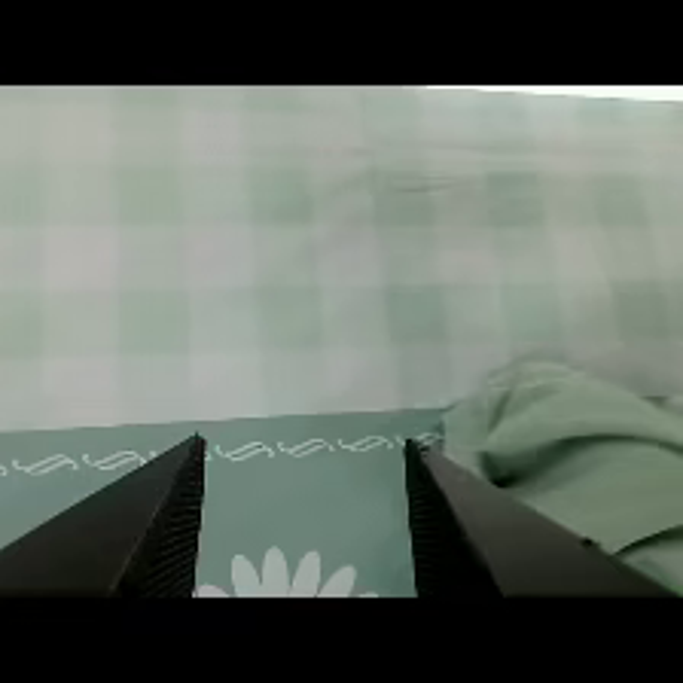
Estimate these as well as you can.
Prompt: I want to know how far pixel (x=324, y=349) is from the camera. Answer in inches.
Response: I'd say 16.8 inches.

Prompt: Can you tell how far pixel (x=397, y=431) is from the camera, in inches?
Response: Its depth is about 16.7 inches.

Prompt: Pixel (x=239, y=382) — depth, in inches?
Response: I'd say 16.2 inches.

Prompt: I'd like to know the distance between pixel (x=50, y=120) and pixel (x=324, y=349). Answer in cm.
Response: About 21.0 centimetres, straight-line.

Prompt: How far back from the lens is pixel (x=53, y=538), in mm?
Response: Close to 80 millimetres.

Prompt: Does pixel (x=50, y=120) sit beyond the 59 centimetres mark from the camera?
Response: No.

